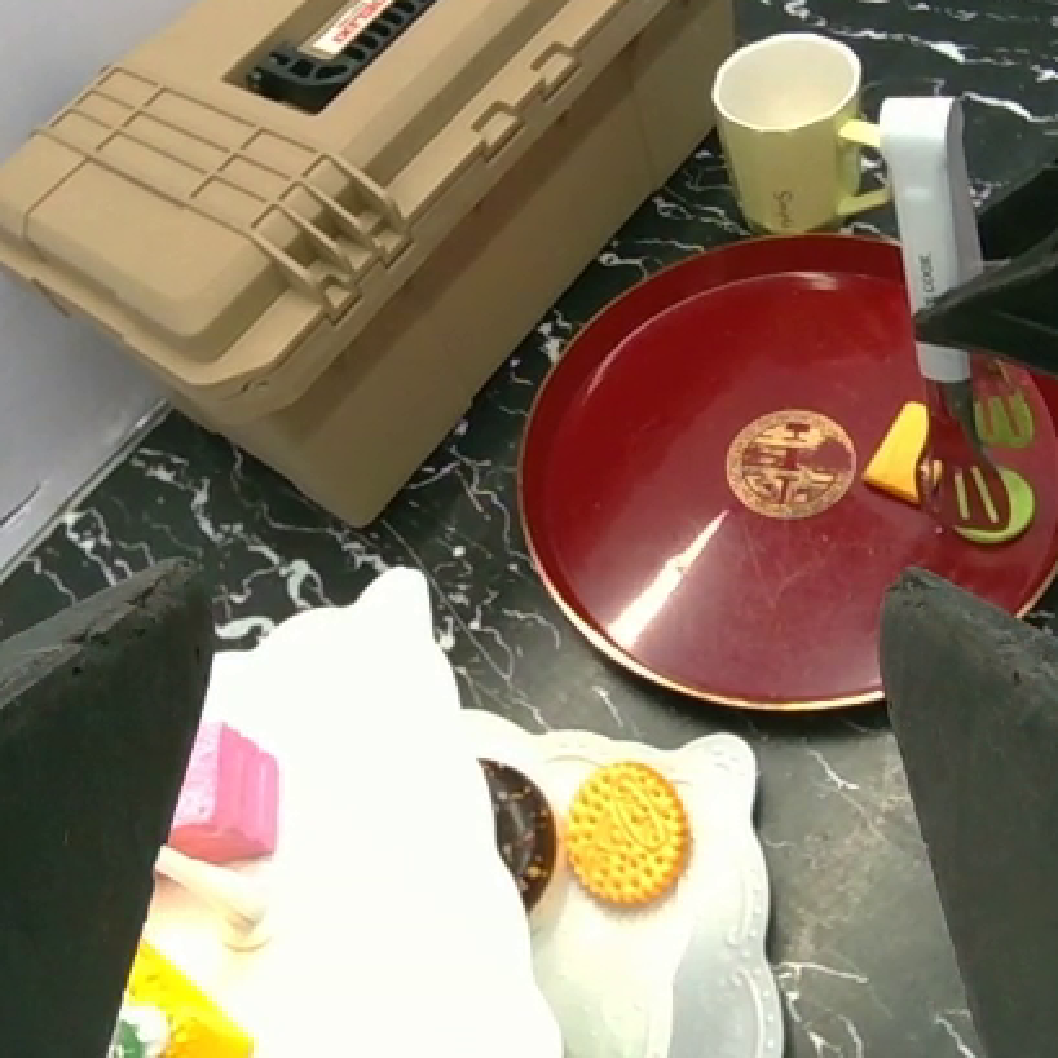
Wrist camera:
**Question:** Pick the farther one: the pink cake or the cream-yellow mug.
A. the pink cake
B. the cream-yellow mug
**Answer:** B.

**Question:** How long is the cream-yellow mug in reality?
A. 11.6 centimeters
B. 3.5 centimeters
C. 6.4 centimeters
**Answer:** A.

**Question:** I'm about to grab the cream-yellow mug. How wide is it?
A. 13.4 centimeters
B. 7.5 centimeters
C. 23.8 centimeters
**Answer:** B.

